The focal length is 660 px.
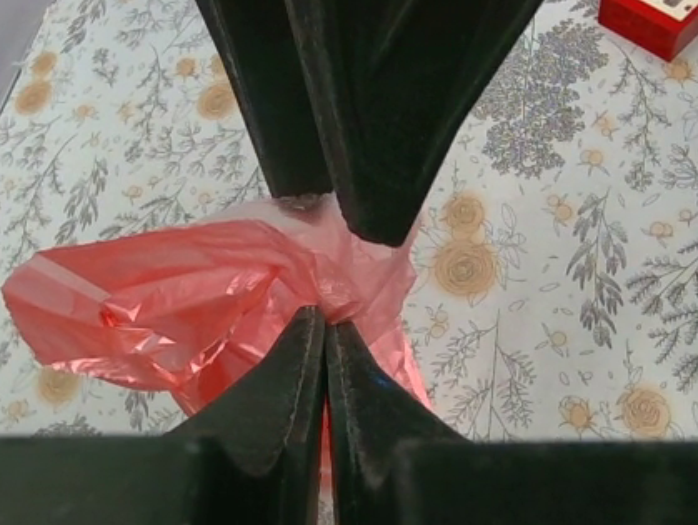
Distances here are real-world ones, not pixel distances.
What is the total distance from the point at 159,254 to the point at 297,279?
36 millimetres

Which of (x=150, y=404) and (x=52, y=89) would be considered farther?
(x=52, y=89)

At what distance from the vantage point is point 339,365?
10.7 cm

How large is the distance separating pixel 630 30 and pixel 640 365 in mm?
249

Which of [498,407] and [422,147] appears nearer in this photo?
[422,147]

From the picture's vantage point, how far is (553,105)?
1.588 ft

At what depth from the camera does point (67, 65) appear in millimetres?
624

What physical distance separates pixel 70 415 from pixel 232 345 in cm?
37.7

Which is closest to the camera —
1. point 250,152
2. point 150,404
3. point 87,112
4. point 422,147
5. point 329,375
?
point 329,375

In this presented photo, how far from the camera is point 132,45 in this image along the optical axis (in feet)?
2.012

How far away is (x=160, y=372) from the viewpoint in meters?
0.160

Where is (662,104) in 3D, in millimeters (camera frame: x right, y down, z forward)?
(222, -112, 464)

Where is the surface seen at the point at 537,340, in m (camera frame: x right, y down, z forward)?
(0.120, 0.050, 0.422)

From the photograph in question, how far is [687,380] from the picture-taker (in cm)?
39.4

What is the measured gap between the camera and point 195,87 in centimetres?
57.4

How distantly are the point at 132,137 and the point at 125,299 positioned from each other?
452 mm

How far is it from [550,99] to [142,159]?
1.107 ft

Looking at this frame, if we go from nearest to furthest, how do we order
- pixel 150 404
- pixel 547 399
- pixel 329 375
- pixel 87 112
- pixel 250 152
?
1. pixel 329 375
2. pixel 547 399
3. pixel 150 404
4. pixel 250 152
5. pixel 87 112

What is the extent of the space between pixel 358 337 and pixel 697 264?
36.8 centimetres

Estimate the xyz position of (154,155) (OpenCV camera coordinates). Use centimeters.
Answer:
(-16.8, -9.2, 55.5)

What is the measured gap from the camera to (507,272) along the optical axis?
0.444 meters

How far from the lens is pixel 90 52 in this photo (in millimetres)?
624

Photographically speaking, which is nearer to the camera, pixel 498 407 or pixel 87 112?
pixel 498 407
